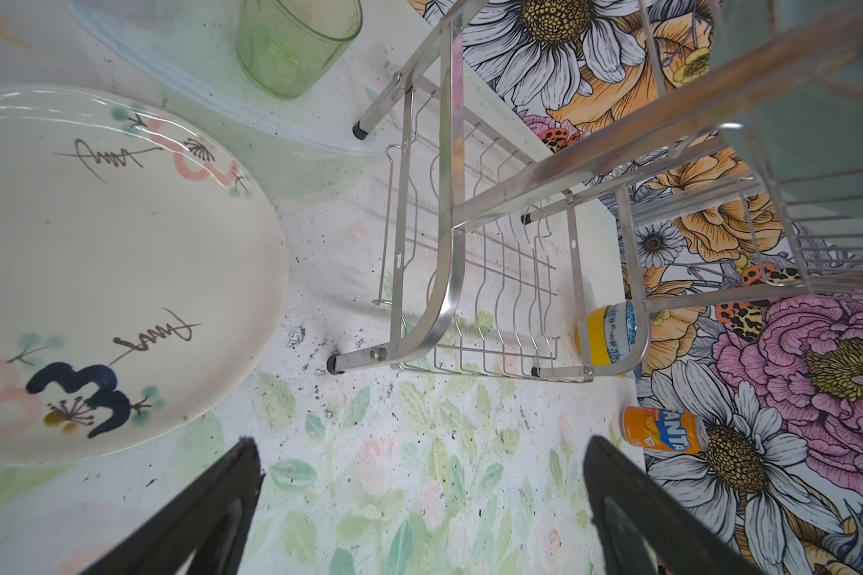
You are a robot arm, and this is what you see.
<question>In the camera's view, which direction should the gripper travel to reach the green tumbler, left or right?</question>
<answer>left</answer>
<question>Should the camera swing left or right to bring the green tumbler toward the centre of the view?</question>
<answer>left</answer>
